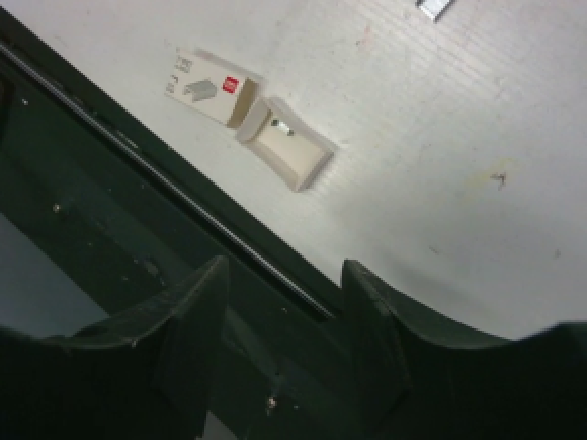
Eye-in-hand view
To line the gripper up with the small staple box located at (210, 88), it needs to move 4.5 centimeters to the left.
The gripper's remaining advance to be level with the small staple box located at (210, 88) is 11.5 centimeters.
